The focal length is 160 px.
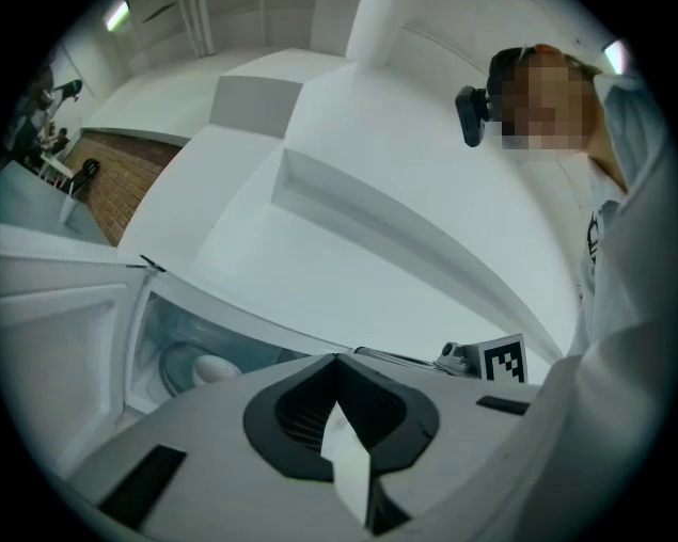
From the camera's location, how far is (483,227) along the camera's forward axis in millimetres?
576

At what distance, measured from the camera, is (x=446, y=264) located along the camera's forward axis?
0.69m

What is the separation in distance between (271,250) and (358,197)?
376mm

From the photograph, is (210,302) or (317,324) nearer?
(210,302)

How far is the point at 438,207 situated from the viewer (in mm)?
534

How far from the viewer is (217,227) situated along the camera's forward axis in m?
0.37

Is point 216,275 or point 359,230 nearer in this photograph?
point 216,275

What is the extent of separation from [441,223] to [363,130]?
0.49 metres

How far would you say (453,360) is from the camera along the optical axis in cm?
15.3

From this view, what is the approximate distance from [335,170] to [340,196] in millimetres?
138

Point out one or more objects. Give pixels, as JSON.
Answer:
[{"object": "pale rounded bowl", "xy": [218, 369]}]

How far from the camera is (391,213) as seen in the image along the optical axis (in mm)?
579

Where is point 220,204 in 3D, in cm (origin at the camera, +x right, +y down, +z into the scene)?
(-32.7, -18.4, 36.7)

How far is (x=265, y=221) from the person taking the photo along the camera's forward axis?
56.6cm

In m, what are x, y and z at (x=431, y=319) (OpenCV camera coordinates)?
(0.409, 0.215, 0.638)

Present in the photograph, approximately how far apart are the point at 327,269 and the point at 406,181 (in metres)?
0.44

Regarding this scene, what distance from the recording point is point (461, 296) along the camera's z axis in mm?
688

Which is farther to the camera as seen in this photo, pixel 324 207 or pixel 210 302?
pixel 324 207
